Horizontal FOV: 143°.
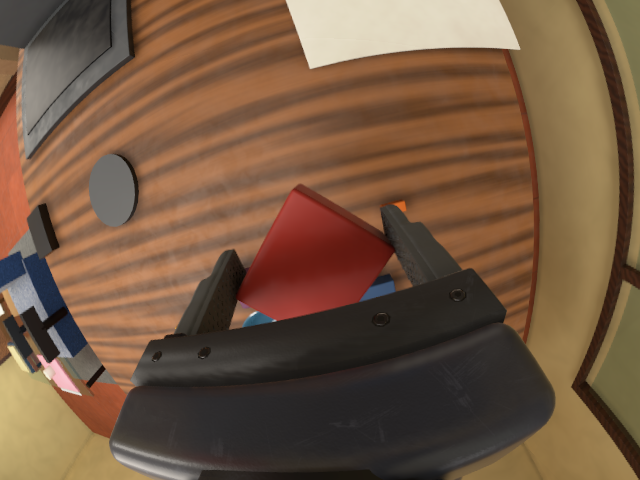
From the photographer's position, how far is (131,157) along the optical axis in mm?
348

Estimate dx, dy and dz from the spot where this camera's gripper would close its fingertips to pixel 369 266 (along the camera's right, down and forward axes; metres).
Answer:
(0.032, 0.012, -0.028)

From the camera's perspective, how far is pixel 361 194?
36.8 cm

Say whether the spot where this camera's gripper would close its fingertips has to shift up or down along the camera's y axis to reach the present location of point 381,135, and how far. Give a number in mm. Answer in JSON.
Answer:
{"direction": "up", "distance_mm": 152}

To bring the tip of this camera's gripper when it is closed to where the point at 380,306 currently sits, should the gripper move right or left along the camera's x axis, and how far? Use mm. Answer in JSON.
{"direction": "right", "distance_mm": 22}

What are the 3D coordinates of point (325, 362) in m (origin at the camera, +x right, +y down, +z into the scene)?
(0.001, 0.027, 0.053)

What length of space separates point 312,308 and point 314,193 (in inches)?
2.45

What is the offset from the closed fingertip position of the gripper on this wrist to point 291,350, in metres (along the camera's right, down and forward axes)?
(0.000, 0.026, -0.097)

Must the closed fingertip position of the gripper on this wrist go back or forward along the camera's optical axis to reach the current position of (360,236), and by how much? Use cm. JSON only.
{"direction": "back", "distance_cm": 3.3}

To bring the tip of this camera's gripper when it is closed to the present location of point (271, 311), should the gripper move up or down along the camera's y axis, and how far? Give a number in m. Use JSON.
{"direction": "down", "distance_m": 0.038}

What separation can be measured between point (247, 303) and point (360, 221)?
0.077 metres

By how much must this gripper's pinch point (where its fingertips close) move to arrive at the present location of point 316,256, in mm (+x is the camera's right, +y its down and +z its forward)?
(5, 7, -29)

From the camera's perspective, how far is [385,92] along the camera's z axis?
12.68 inches

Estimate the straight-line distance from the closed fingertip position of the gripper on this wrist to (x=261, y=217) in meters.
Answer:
0.241

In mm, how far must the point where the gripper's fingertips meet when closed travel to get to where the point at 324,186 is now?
224

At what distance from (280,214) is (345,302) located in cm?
5.7

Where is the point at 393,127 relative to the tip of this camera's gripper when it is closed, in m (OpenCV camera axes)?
(0.113, -0.164, 0.182)

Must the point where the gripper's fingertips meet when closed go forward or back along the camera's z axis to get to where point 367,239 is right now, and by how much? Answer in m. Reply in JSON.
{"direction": "back", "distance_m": 0.032}

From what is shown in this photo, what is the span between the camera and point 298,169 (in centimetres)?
35.8

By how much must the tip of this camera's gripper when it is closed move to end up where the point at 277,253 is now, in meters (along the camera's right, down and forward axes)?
(-0.014, 0.006, -0.030)
